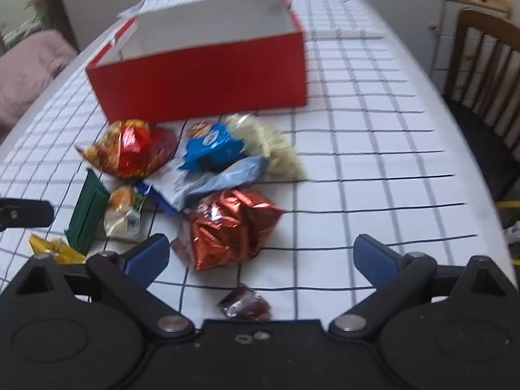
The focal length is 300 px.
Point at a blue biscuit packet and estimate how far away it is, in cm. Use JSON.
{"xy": [214, 151], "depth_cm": 29.1}
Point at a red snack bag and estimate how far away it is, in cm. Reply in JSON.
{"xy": [131, 149], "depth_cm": 27.5}
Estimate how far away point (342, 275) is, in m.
0.231
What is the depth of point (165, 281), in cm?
24.0
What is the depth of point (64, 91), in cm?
52.6
